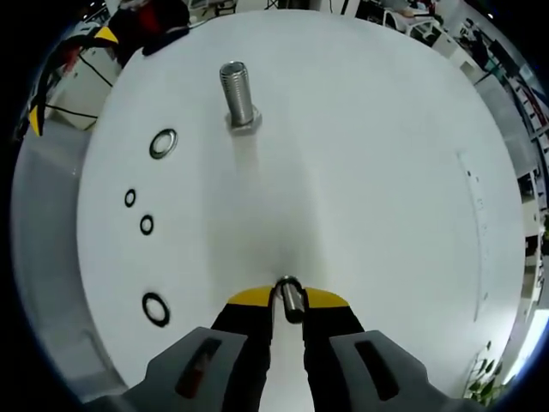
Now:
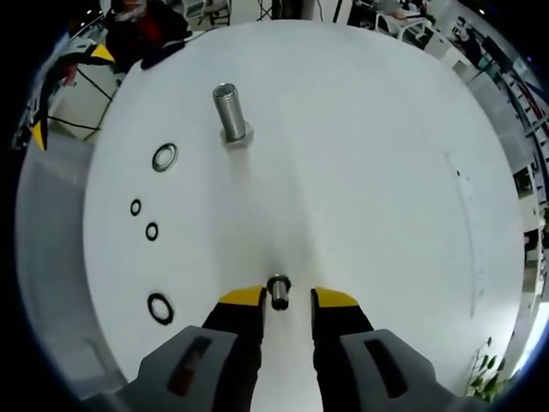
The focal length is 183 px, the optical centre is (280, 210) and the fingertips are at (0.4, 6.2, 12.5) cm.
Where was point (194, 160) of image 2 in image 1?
[195, 147]
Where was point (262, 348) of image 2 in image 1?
[271, 349]
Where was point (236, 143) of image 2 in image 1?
[242, 129]
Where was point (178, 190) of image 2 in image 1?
[177, 179]
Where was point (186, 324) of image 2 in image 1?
[194, 326]
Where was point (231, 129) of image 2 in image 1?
[237, 112]
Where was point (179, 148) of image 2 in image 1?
[179, 133]
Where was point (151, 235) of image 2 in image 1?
[145, 228]
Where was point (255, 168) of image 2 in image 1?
[262, 157]
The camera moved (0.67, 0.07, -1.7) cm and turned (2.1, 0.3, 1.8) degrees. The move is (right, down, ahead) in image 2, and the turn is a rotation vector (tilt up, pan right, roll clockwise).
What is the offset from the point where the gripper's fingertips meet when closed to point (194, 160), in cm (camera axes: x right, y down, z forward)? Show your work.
Same point in image 1: (195, 147)
Lens distortion: too large to triangulate
Depth ≈ 16.9 cm
Right of the camera ≈ -9.0 cm
Down from the camera ≈ -5.1 cm
From the fingertips = (right, down, depth) - fingertips = (-9.0, -5.1, 16.9) - (0.4, 6.2, 12.5) = (-9.4, -11.3, 4.4) cm
Between the fingers? no
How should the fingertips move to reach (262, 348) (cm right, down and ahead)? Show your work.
Same point in image 1: (271, 349)
Lens distortion: too large to triangulate
Depth ≈ 13.2 cm
Right of the camera ≈ -1.7 cm
Down from the camera ≈ 12.6 cm
From the fingertips = (right, down, depth) - fingertips = (-1.7, 12.6, 13.2) - (0.4, 6.2, 12.5) = (-2.1, 6.4, 0.7) cm
Between the fingers? no
